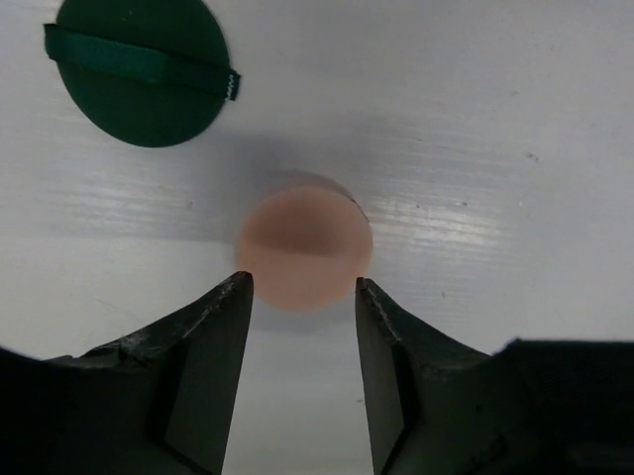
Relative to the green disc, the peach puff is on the right in the image.
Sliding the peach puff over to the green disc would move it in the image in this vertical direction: up.
